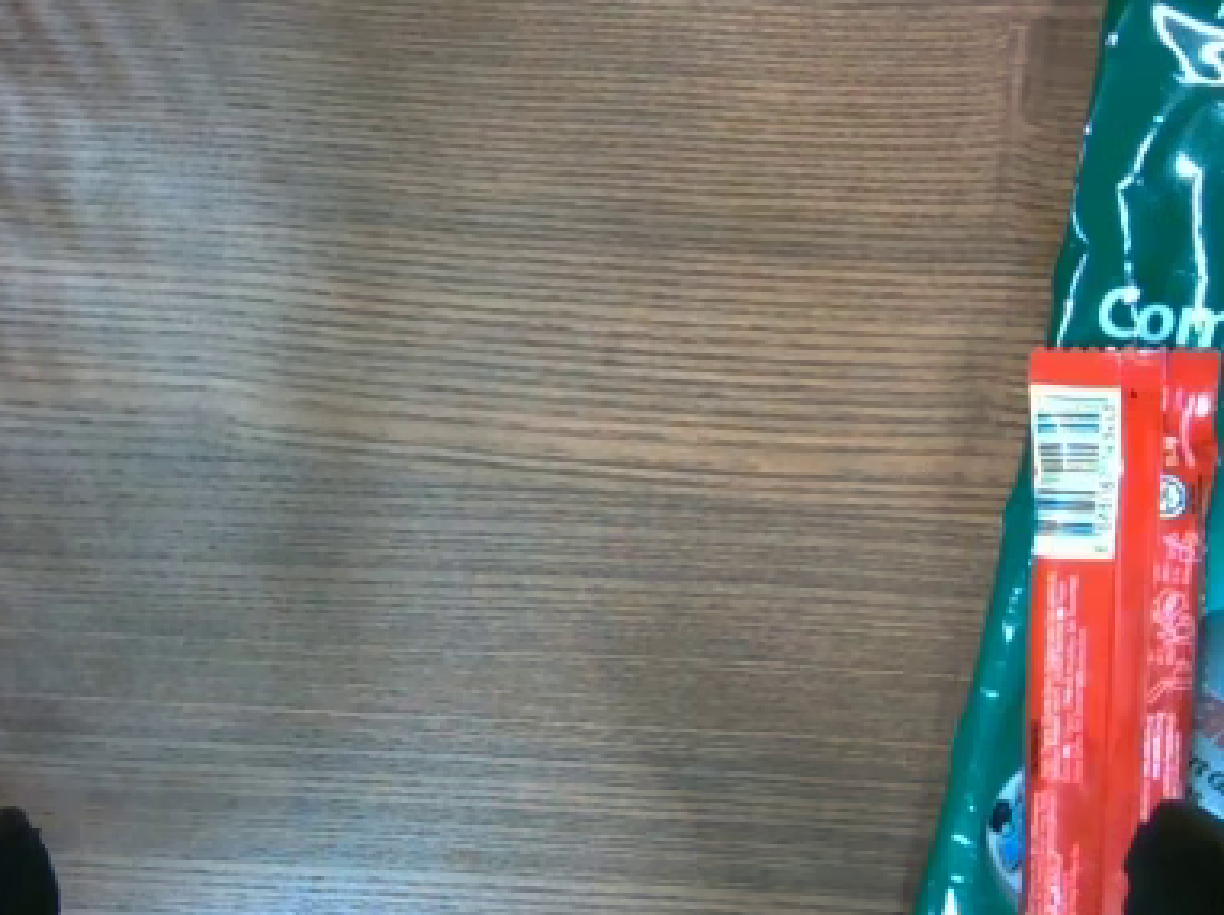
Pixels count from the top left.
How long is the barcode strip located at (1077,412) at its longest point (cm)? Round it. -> roughly 3cm
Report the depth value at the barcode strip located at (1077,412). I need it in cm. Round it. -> roughly 19cm
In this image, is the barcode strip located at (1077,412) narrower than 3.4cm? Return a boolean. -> true
